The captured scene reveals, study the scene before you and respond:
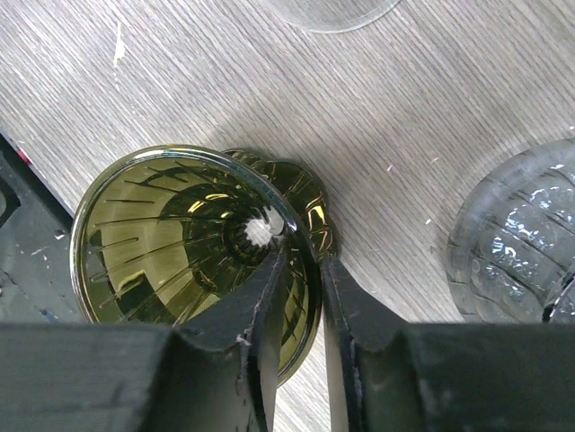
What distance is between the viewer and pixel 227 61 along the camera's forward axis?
0.212 meters

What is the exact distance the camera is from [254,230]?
22.2cm

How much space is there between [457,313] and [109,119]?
9.11 inches

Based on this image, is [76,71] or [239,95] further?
[76,71]

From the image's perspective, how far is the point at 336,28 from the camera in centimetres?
19.2

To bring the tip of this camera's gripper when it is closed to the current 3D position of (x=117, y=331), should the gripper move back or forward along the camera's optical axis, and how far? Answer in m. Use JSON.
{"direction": "back", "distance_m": 0.115}

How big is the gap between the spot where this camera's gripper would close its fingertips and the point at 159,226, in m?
0.078

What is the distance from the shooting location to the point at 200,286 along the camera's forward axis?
0.671 feet

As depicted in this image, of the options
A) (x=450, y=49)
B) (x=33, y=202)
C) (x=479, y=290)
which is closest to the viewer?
(x=479, y=290)

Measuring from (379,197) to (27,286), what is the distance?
0.250 m

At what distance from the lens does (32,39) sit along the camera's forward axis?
24.2 centimetres

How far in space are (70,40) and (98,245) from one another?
14.2 centimetres

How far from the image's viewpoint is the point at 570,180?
0.144 meters

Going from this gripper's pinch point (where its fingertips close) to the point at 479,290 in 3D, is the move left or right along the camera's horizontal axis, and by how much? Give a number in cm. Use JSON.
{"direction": "right", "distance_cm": 7.6}

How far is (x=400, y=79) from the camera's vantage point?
0.190 m

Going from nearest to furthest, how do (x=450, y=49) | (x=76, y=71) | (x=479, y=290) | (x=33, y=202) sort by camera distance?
1. (x=479, y=290)
2. (x=450, y=49)
3. (x=76, y=71)
4. (x=33, y=202)

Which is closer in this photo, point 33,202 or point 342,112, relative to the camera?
point 342,112

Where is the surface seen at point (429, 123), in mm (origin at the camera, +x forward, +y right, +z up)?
(190, 71, 46)

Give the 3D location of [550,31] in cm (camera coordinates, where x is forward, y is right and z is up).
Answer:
(16.8, 11.9, 8.3)

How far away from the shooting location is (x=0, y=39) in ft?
0.815

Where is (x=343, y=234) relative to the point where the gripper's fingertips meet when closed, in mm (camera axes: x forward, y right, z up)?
(65, 26, 7)

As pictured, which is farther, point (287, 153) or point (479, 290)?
point (287, 153)

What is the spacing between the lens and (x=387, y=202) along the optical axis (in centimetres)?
20.4

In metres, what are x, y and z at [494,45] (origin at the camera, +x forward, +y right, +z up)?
(0.175, 0.097, 0.080)

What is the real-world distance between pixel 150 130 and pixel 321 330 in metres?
0.155

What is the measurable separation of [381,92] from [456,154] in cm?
4.9

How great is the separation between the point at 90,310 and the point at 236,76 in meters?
0.135
